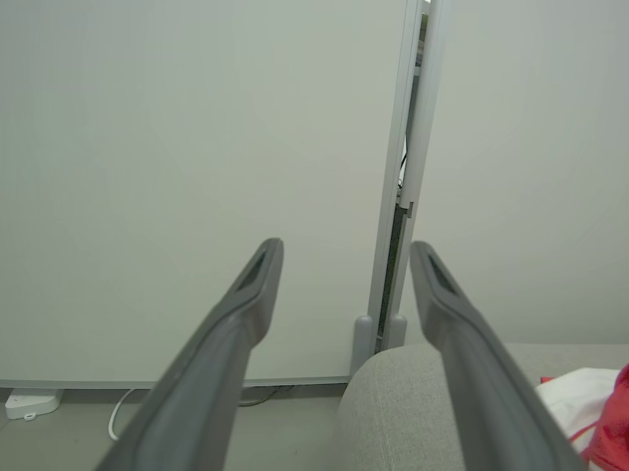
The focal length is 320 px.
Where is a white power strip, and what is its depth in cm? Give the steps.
Location: (29, 403)
Endpoints: (5, 404), (59, 404)
Size in the image = 59 - 5 = 54 px
Real size ≈ 10.2 cm
Distance = focal length · real size / size in the image = 320 · 10.2 / 54 = 60.4 cm
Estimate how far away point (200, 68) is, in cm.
50.9
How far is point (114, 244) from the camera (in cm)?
57.1
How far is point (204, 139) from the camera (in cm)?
54.2
